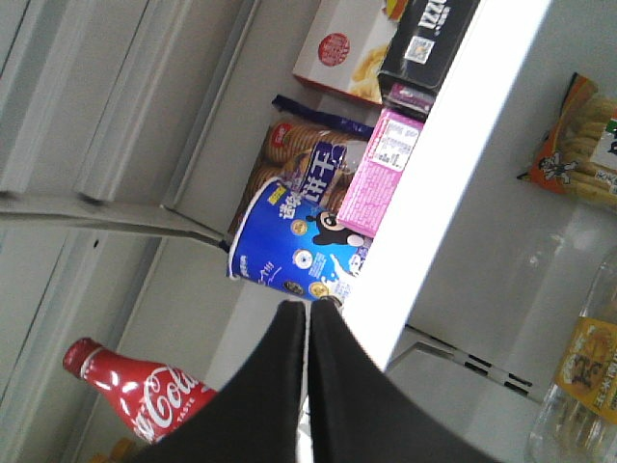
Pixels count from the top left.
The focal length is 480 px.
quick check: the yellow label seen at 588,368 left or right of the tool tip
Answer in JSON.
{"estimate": "right"}

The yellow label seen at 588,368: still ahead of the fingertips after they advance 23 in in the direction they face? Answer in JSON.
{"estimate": false}

